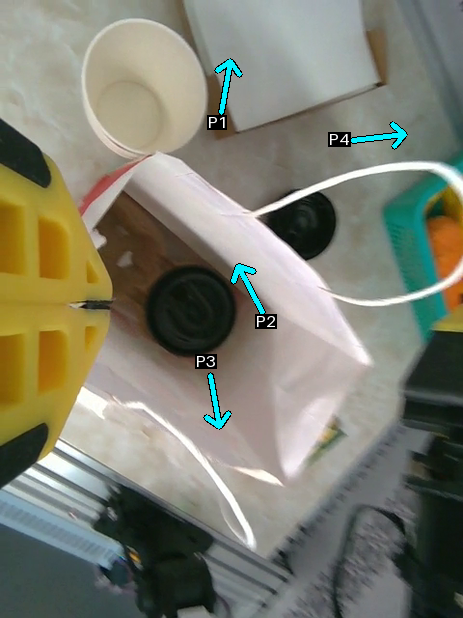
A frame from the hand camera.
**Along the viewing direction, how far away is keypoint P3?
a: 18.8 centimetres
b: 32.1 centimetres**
b

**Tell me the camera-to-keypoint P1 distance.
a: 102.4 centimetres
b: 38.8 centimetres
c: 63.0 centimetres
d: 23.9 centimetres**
b

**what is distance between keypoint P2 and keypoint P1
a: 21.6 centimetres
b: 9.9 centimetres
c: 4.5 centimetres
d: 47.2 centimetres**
a

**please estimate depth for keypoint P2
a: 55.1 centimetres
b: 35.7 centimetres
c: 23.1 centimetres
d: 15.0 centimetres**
b

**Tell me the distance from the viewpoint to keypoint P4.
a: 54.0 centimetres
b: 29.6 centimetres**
a

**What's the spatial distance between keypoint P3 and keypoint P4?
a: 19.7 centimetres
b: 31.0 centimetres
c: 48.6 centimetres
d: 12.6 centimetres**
c

